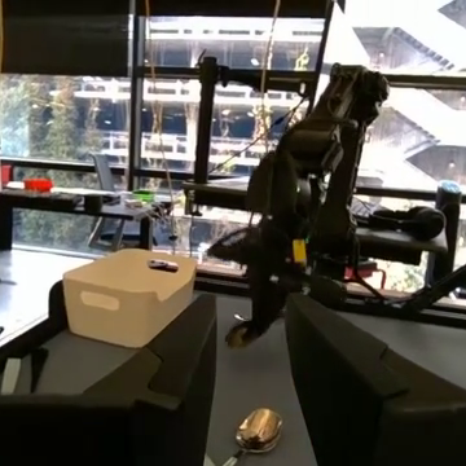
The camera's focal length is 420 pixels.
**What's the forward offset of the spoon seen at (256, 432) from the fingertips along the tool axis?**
197mm

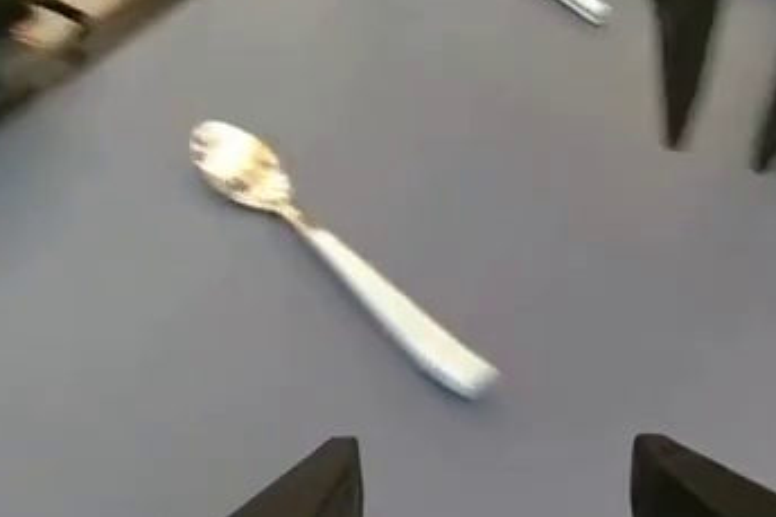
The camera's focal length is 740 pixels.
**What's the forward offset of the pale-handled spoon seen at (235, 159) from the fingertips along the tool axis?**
218mm

